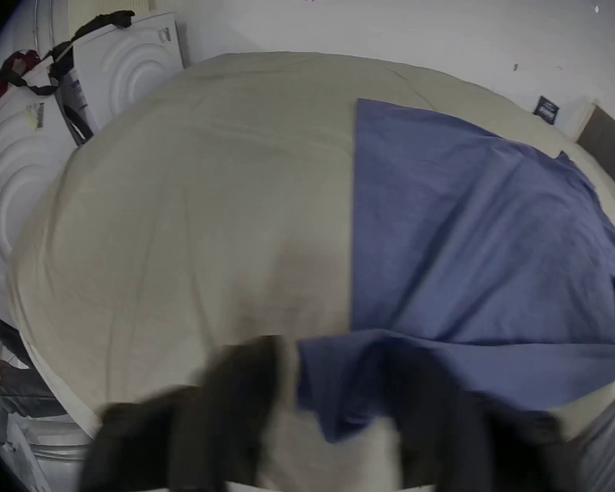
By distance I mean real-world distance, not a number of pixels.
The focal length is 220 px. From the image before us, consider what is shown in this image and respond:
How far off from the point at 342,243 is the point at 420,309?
74 millimetres

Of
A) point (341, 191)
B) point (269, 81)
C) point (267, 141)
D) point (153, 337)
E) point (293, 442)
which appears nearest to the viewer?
point (293, 442)

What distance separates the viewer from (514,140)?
11.21 inches

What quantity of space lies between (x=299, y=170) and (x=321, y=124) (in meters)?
0.100

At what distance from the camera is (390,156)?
0.219 metres

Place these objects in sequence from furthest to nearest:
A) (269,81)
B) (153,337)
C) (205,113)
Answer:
(269,81)
(205,113)
(153,337)

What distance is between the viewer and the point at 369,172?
0.661 feet

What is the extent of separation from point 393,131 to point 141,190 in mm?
313

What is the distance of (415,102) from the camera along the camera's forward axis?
320 mm

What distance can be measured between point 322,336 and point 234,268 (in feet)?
0.250

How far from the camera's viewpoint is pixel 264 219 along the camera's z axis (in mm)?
176

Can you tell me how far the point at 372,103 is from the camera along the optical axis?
0.287 metres

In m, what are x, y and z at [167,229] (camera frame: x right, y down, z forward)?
(-0.126, -0.015, 0.176)

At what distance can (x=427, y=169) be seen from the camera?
21.3cm

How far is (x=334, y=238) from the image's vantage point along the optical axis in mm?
163

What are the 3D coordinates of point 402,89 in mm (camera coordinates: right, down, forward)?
(192, -339, 368)

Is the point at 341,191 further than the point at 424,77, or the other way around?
the point at 424,77

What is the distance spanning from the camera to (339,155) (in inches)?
8.57

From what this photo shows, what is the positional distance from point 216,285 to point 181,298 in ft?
0.094

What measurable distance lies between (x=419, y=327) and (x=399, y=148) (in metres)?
0.200

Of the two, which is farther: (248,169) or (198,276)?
(248,169)

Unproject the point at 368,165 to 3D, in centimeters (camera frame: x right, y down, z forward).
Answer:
(5.9, -8.1, 20.7)

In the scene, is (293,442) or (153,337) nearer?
(293,442)
